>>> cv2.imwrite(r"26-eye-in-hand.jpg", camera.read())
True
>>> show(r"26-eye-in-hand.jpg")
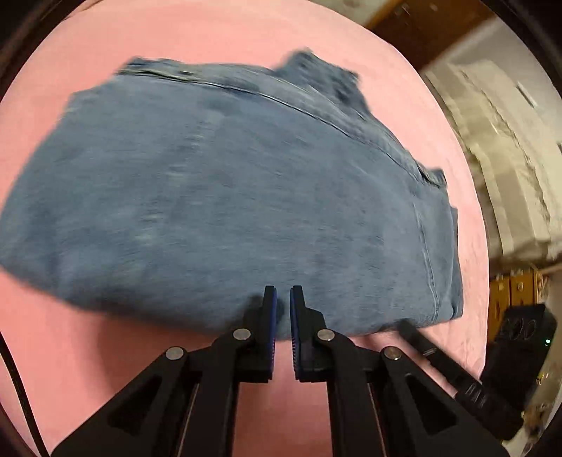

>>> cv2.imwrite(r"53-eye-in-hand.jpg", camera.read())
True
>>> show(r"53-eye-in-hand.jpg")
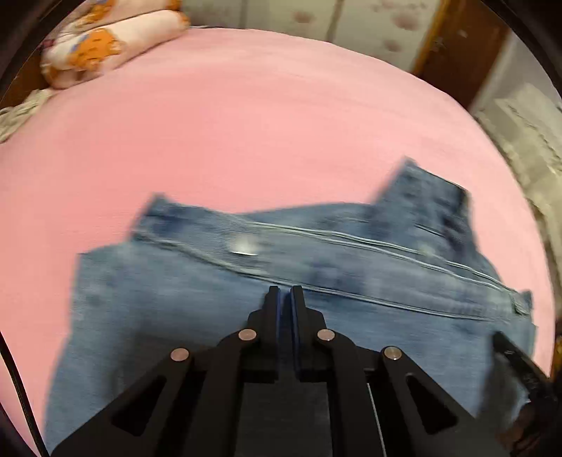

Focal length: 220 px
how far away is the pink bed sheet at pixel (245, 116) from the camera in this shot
Around 0.208m.
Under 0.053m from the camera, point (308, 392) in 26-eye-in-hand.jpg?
No.
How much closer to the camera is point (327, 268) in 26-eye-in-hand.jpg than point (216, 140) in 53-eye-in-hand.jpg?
0.029m.
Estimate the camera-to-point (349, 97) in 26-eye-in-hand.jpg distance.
Around 0.222m.
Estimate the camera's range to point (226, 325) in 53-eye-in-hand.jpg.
Around 0.111m.
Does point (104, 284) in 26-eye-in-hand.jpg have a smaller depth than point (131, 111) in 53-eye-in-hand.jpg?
Yes.
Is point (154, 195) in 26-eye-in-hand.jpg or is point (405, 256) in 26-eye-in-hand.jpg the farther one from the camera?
Point (405, 256) in 26-eye-in-hand.jpg.
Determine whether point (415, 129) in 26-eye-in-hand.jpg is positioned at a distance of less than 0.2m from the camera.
No.
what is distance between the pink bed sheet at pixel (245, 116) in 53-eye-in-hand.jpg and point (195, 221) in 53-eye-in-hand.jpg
Around 0.143m.
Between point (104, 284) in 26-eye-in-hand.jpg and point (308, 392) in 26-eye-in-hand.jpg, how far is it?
Around 0.155m.
